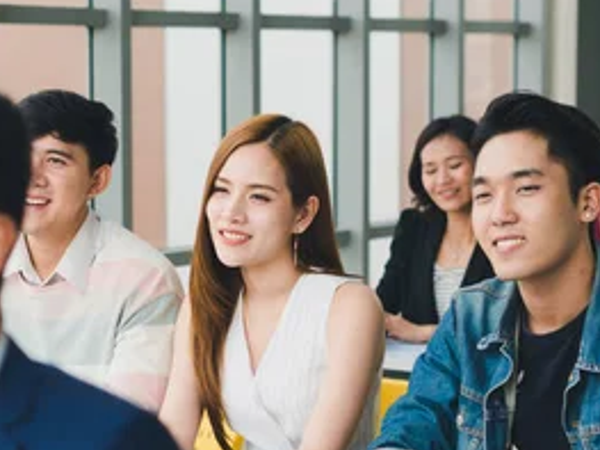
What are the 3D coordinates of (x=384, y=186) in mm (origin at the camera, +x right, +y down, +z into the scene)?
(372, -172, 7789)

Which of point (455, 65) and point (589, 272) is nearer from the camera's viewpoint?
point (589, 272)

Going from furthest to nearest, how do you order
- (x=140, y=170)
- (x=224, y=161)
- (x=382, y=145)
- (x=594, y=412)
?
(x=382, y=145)
(x=140, y=170)
(x=224, y=161)
(x=594, y=412)

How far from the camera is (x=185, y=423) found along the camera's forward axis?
3.31 m

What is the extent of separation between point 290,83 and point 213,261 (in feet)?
12.6

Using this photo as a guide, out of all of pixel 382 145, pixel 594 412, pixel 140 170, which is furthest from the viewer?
pixel 382 145

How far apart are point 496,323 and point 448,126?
96.6 inches

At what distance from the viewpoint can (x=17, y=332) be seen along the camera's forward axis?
149 inches

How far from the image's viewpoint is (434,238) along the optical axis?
17.1 ft

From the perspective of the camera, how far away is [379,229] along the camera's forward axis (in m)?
7.71

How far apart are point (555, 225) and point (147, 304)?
122cm

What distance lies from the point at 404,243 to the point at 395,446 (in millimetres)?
2376

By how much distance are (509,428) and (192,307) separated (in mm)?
771

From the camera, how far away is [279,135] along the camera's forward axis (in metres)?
3.31

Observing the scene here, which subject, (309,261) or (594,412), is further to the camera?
(309,261)

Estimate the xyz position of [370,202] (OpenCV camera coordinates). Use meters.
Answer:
(0.31, -0.10, 7.69)

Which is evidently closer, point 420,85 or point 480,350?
point 480,350

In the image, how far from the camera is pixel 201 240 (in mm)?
3320

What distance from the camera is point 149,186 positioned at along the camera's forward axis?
624 cm

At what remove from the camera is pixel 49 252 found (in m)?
3.75

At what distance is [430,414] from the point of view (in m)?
2.94

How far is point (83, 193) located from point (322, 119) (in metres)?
3.65

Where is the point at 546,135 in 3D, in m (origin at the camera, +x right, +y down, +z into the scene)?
(0.39, -0.14, 2.79)
